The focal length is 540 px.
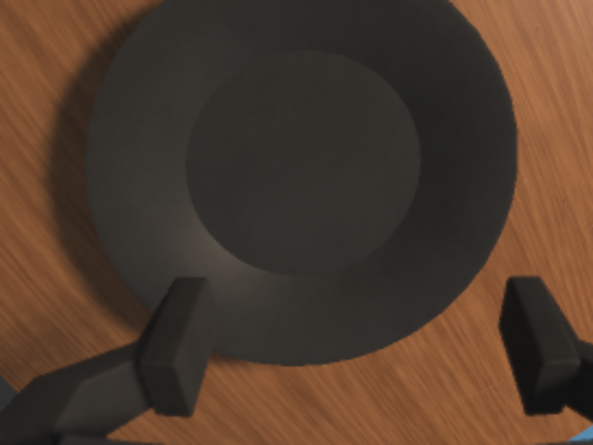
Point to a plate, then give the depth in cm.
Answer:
(304, 153), 20.0 cm

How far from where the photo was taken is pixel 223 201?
0.205 metres

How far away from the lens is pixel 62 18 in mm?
177

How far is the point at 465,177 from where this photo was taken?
199 mm

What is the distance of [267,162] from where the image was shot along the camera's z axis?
200 millimetres

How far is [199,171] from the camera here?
19.9 centimetres

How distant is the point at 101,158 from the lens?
18.1 cm

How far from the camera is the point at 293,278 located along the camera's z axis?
0.219 meters
